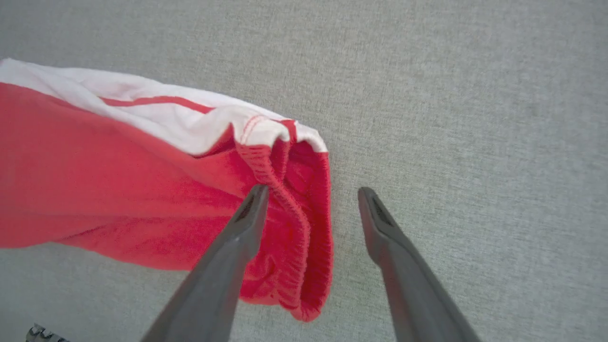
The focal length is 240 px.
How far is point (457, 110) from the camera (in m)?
0.139
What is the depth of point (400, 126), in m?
0.142
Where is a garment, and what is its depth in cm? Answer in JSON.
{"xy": [119, 190], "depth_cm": 14.6}
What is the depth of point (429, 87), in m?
0.143
